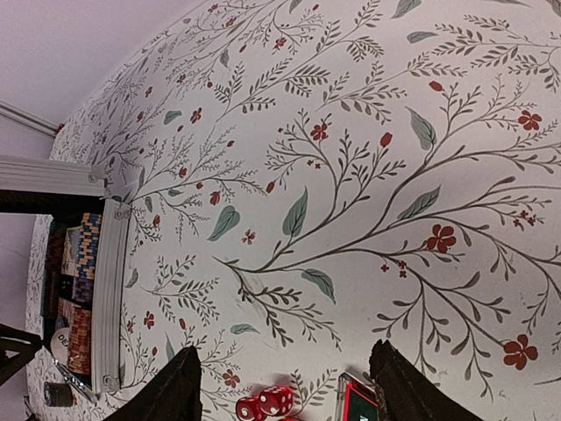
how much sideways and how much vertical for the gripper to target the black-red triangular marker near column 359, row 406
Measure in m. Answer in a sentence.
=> To face the black-red triangular marker near column 359, row 406 head-on, the hand should translate 0.041 m right and 0.068 m down.
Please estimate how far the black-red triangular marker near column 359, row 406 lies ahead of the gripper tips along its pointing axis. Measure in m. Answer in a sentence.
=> The along-axis distance from the fingertips to the black-red triangular marker near column 359, row 406 works out to 0.014 m.
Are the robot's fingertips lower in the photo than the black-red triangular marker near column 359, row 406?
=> No.
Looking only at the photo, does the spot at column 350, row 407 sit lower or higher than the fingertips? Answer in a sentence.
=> The spot at column 350, row 407 is lower in the photo.
